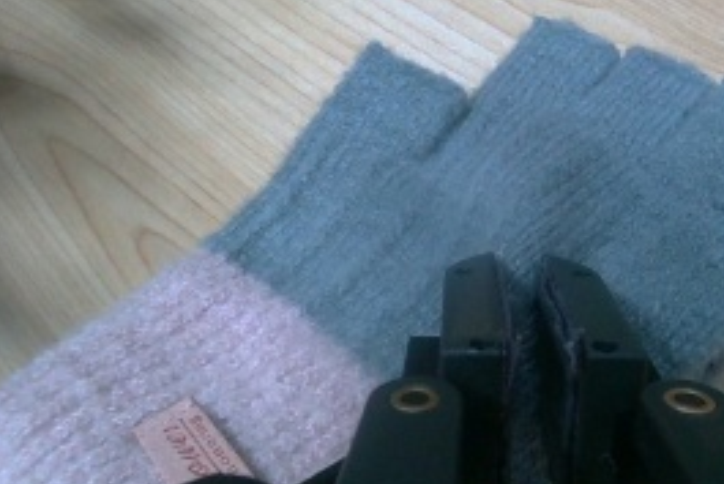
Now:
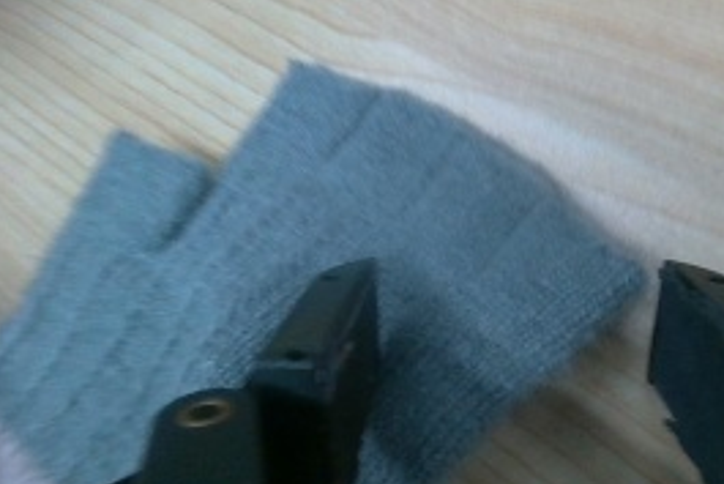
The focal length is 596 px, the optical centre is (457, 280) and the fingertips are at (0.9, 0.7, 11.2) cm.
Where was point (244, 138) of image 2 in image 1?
[495, 74]
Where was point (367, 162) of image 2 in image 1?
[622, 101]
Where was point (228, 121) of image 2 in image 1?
[443, 62]
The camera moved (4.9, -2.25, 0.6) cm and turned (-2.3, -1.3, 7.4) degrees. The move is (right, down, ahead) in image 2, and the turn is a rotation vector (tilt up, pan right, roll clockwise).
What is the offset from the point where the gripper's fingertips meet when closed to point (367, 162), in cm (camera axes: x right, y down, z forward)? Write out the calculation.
Same point in image 1: (622, 101)
Lens distortion: small
Without the rotation = (622, 101) rotated by (2.3, 1.3, -7.4) degrees = (612, 52)
Parallax in x = 612 - 367 = 245 px
Pixels from centre = 612 - 457 = 155 px
Depth = (focal length × move right - pixels from centre × move ahead) / parallax = (596 × 4.9 - 155 × 0.6) / 245 = (2920.4 - 93) / 245 = 2827.4 / 245 = 11.5 cm
Right of the camera = (x - centre x) × depth / focal length = (367 - 457) × 11.5 / 596 = -1.7 cm
Down from the camera = (y - centre y) × depth / focal length = (162 - 280) × 11.5 / 596 = -2.3 cm
From the fingertips = (right, down, depth) - fingertips = (-1.7, -2.3, 11.5) - (0.9, 0.7, 11.2) = (-2.6, -3.0, 0.3) cm
Is that point where the fingertips would close? no
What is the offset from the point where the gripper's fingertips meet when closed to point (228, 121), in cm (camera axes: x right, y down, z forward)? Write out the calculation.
Same point in image 1: (443, 62)
Lens distortion: small
Without the rotation = (443, 62) rotated by (2.3, 1.3, -7.4) degrees = (426, 38)
Parallax in x = 426 - 228 = 198 px
Pixels from centre = 426 - 457 = -31 px
Depth = (focal length × move right - pixels from centre × move ahead) / parallax = (596 × 4.9 - (-31) × 0.6) / 198 = (2920.4 - (-18.6)) / 198 = 2939 / 198 = 14.8 cm
Right of the camera = (x - centre x) × depth / focal length = (228 - 457) × 14.8 / 596 = -5.7 cm
Down from the camera = (y - centre y) × depth / focal length = (121 - 280) × 14.8 / 596 = -3.9 cm
From the fingertips = (right, down, depth) - fingertips = (-5.7, -3.9, 14.8) - (0.9, 0.7, 11.2) = (-6.6, -4.6, 3.6) cm
Is that point where the fingertips would close? no
